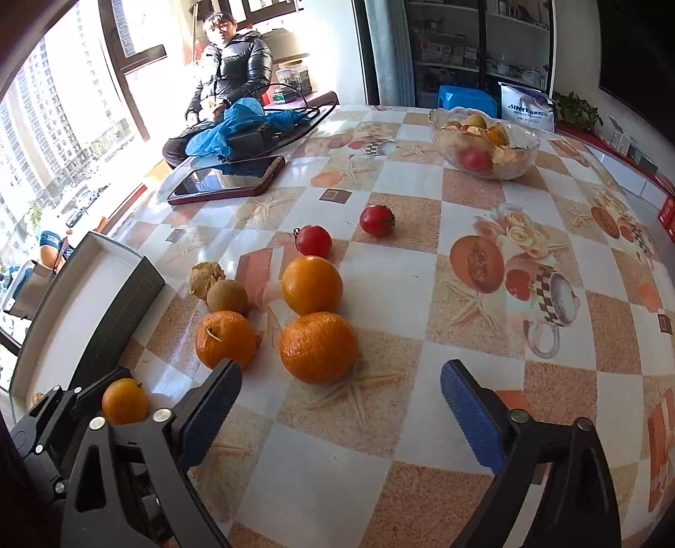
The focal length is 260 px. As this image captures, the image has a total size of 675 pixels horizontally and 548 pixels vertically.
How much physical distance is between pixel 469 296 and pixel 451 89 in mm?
1373

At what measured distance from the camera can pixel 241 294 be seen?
0.153 metres

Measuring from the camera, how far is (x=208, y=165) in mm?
333

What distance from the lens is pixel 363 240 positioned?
0.186m

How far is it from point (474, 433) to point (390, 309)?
0.293 feet

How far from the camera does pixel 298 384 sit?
0.131m

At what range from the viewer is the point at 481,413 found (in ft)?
0.223

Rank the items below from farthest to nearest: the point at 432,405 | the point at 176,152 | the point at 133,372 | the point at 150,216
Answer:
the point at 176,152 → the point at 150,216 → the point at 133,372 → the point at 432,405

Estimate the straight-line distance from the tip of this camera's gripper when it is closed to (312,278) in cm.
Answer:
4.5

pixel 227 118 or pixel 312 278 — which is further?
pixel 227 118

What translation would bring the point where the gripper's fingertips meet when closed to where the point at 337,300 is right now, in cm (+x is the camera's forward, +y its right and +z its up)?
(1.3, -0.3, 3.0)

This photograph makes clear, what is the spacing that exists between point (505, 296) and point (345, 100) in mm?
1443

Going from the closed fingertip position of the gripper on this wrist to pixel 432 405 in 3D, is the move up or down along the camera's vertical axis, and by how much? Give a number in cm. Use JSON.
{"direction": "down", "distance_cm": 2.2}

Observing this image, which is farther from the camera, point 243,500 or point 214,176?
point 214,176

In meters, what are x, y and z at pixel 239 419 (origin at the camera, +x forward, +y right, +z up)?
(0.122, -0.055, -0.072)

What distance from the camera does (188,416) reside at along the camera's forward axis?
68 mm

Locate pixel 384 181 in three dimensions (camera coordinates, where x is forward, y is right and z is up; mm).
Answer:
(229, 42, 101)

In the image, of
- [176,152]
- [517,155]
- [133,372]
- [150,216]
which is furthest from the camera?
[176,152]

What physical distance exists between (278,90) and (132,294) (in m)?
1.073

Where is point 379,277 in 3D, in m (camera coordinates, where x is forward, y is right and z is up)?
(0.165, 0.025, 0.007)

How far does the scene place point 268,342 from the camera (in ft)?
0.486

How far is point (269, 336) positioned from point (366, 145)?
25.3cm

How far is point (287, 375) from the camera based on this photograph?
0.135m

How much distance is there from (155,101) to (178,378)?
217.7cm

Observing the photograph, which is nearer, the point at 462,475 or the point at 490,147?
the point at 462,475

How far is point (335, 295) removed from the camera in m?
0.140

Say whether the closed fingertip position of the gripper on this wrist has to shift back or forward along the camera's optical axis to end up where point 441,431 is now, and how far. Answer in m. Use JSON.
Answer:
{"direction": "back", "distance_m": 0.023}
